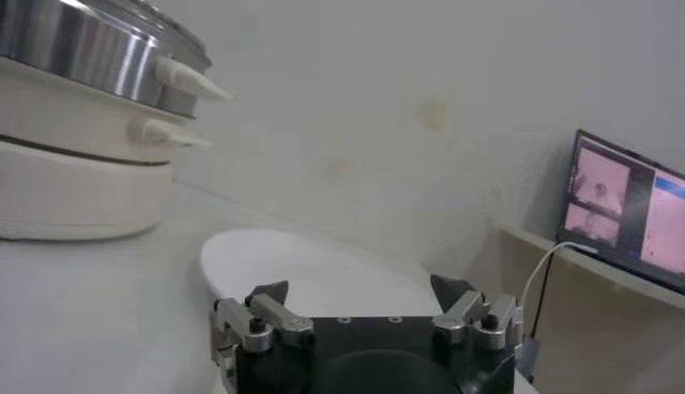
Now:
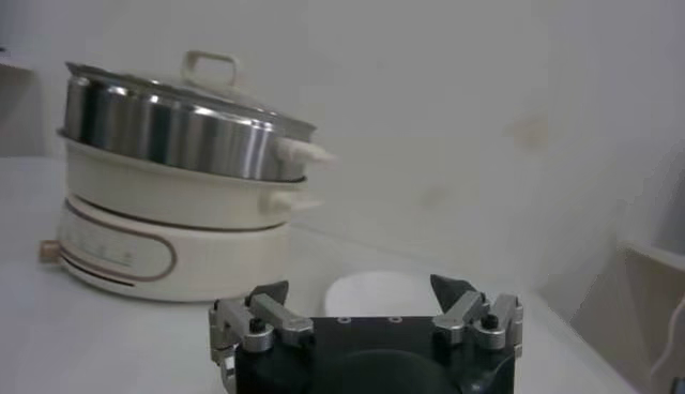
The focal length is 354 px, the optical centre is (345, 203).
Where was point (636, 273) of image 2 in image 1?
[505, 250]
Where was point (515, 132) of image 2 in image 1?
[418, 113]
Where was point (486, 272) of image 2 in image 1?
[381, 245]
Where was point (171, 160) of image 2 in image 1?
[8, 50]
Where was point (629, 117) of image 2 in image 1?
[512, 112]
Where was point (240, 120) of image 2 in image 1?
[116, 24]
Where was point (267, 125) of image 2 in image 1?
[150, 39]
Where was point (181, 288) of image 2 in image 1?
[18, 219]
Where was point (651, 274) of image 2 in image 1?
[515, 250]
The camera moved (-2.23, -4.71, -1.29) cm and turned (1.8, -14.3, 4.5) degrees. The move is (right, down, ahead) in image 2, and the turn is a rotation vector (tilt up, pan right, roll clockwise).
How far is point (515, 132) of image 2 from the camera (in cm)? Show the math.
Same point in image 1: (418, 113)
Lens distortion: small
Corrected for the turn = (418, 113) rotated by (-1.8, 14.3, -4.5) degrees = (508, 108)
Shift in y = 108 − 132 = -24 px
Pixels from centre = 108 − 203 = -95 px
Depth = (focal length × move down − pixels from centre × move ahead) ÷ shift = (354 × (-4.71) − (-95) × (-1.29)) ÷ (-24) = (-1667.34 − 122.55) ÷ (-24) = -1789.89 ÷ (-24) = 74.6 cm
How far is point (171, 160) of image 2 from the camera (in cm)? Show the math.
Same point in image 1: (8, 50)
Lens distortion: small
Corrected for the turn = (8, 50) rotated by (-1.8, 14.3, -4.5) degrees = (141, 107)
Shift in y = 107 − 160 = -53 px
Pixels from centre = 107 − 203 = -96 px
Depth = (focal length × move down − pixels from centre × move ahead) ÷ shift = (354 × (-4.71) − (-96) × (-1.29)) ÷ (-53) = (-1667.34 − 123.84) ÷ (-53) = -1791.18 ÷ (-53) = 33.8 cm
